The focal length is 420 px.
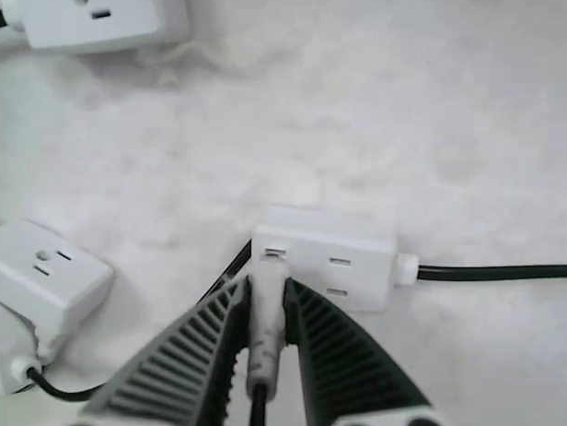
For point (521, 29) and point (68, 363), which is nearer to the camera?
point (521, 29)

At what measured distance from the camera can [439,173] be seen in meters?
0.143

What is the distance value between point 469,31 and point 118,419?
135mm

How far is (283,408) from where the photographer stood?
0.195 meters

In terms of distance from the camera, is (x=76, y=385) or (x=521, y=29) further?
(x=76, y=385)

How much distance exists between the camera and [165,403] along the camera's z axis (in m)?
0.084

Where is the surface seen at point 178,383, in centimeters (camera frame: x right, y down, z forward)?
(-2.2, 3.6, 8.9)

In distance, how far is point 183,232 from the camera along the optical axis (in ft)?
0.575

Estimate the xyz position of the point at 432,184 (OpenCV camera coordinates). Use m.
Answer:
(0.051, -0.010, 0.145)

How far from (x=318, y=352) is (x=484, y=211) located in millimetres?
83

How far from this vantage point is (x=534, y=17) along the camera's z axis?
0.122 meters

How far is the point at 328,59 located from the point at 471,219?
7.4 centimetres

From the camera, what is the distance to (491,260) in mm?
152

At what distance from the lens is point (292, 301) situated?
12.0cm

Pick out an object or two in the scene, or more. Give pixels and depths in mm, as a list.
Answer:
- outlet socket (342, 262): 152 mm
- bench (430, 134): 138 mm

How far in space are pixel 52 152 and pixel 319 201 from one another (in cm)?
11.2

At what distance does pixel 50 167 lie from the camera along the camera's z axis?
6.84 inches
